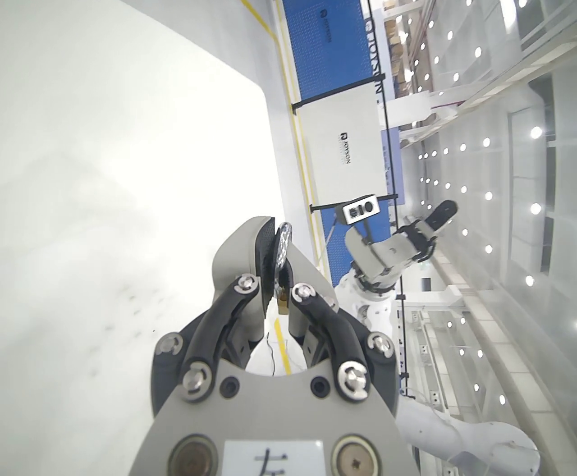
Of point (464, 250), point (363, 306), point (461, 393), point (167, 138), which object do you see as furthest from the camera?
point (464, 250)

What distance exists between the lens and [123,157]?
229 millimetres

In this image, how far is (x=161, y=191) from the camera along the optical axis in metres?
0.27

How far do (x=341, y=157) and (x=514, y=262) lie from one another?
13.715ft

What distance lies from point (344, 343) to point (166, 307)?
0.27m

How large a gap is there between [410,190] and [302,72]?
196.95 inches

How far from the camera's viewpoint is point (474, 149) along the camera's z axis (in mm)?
4440

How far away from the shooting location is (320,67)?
2483 millimetres

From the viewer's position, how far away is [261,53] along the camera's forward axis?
2.04 metres

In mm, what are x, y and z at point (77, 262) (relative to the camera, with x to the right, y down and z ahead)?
(-185, 22, 187)

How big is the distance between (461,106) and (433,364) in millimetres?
5514

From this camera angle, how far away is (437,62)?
15.516ft

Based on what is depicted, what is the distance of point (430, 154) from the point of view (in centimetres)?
566.5

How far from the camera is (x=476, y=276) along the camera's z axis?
190.95 inches

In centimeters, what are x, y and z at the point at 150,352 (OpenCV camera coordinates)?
(-15.4, 13.6, 24.8)

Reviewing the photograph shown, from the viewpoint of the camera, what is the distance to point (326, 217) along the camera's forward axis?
121.58 inches

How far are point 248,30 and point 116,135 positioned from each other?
2.39 metres

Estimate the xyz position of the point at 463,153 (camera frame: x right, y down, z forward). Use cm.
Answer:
(430.5, -198.0, 480.6)

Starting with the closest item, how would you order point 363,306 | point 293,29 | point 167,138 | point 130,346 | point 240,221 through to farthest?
point 130,346
point 167,138
point 363,306
point 240,221
point 293,29

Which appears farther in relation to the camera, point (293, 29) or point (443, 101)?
point (443, 101)

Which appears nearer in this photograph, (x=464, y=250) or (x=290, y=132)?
(x=290, y=132)

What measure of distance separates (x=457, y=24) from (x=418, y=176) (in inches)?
132.83

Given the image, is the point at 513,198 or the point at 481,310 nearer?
the point at 513,198
